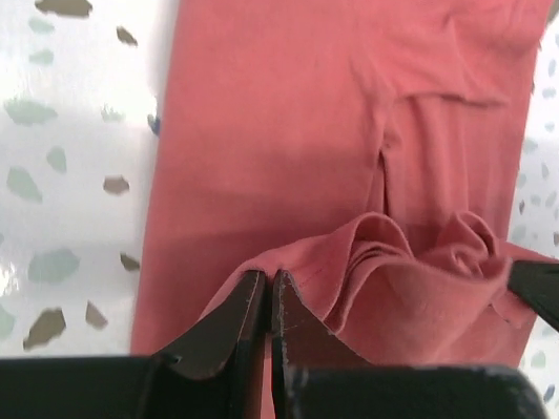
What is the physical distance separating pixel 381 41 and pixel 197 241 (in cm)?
13.9

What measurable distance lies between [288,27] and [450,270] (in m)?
0.143

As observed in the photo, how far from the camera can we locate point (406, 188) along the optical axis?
230 millimetres

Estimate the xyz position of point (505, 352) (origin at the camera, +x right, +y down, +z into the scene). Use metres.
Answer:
(0.148, 0.093, 0.261)

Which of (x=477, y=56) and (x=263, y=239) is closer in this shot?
(x=263, y=239)

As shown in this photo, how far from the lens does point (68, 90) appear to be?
0.167 meters

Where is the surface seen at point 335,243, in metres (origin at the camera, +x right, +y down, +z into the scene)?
(0.025, 0.015, 0.180)

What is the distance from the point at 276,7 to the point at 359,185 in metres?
0.095

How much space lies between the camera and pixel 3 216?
0.165m

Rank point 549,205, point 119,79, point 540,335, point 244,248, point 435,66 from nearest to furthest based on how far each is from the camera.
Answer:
point 119,79
point 244,248
point 435,66
point 549,205
point 540,335

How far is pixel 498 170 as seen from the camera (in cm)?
25.9

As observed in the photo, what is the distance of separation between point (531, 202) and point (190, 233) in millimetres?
242

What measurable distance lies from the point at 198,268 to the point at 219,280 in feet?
0.040

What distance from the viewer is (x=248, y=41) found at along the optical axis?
0.185m

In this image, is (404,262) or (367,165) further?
(367,165)

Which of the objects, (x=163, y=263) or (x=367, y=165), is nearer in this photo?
(x=163, y=263)

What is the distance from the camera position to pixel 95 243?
180 mm

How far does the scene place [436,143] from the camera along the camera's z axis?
229mm

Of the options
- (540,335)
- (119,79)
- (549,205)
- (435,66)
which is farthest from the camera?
(540,335)

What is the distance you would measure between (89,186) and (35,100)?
0.039 m

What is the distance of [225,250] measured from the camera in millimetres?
195

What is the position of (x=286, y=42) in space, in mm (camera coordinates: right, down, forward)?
(3, -78, 191)

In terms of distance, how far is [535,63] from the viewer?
0.257 metres
